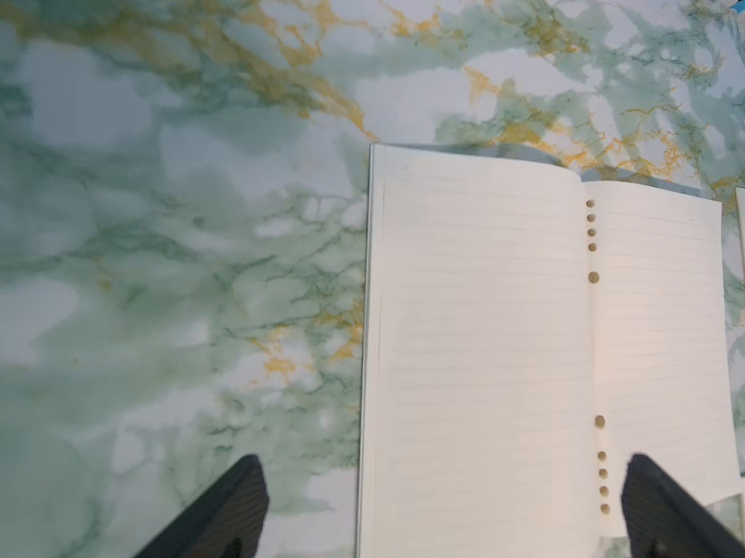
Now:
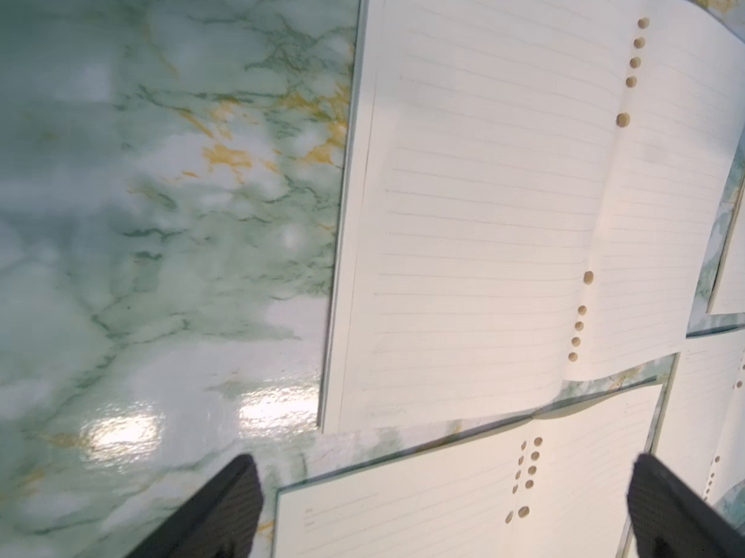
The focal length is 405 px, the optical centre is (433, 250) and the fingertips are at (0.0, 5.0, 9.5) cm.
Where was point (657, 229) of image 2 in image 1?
[661, 364]
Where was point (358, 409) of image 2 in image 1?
out of view
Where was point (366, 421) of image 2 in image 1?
out of view
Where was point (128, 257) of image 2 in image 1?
[209, 451]
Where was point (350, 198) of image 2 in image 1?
[368, 381]
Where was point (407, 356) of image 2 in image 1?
[430, 519]
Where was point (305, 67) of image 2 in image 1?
[331, 293]
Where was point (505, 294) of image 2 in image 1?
[515, 448]
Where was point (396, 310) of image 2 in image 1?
[415, 474]
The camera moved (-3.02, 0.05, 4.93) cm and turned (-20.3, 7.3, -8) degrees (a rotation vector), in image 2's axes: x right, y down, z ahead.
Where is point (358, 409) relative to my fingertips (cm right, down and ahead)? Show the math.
Match in image 1: out of view, so can't triangulate
Estimated depth ~ 18.3 cm
Right of the camera ~ -3.4 cm
Down from the camera ~ 6.8 cm
From the fingertips = (right, down, depth) - fingertips = (-3.4, 6.8, 18.3) - (0.0, 5.0, 9.5) = (-3.4, 1.8, 8.8) cm
Between the fingers? no
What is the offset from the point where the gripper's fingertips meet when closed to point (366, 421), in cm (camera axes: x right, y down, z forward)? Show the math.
Match in image 1: out of view, so can't triangulate
Estimated depth ~ 18.6 cm
Right of the camera ~ -3.1 cm
Down from the camera ~ 7.4 cm
From the fingertips = (right, down, depth) - fingertips = (-3.1, 7.4, 18.6) - (0.0, 5.0, 9.5) = (-3.1, 2.4, 9.1) cm
Between the fingers? no
